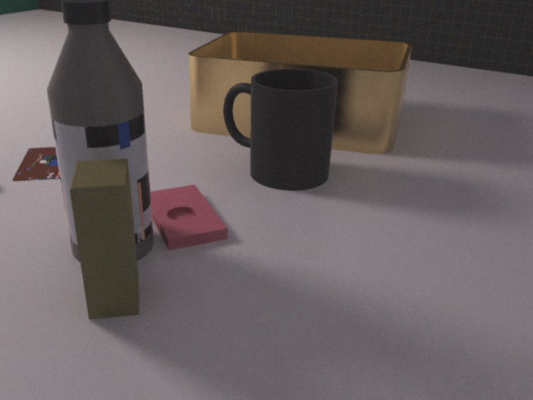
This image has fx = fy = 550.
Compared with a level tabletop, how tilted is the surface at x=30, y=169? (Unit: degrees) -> 0
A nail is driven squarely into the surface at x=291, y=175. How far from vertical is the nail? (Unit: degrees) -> 89
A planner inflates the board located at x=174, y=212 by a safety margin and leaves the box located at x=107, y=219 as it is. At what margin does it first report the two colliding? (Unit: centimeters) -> 4.2
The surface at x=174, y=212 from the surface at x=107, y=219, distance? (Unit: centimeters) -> 15.0
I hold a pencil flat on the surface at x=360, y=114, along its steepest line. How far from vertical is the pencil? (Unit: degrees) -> 0
